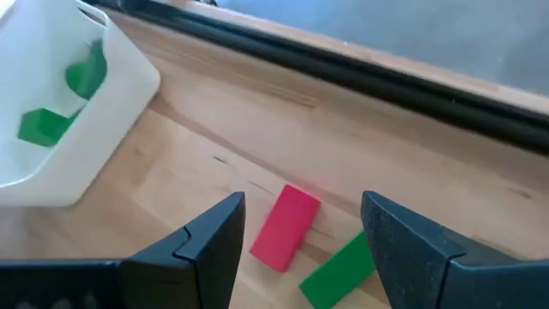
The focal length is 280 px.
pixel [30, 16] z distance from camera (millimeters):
290
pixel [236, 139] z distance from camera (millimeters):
264
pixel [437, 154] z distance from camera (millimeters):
211
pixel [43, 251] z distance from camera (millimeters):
286
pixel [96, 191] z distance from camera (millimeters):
291
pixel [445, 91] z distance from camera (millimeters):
209
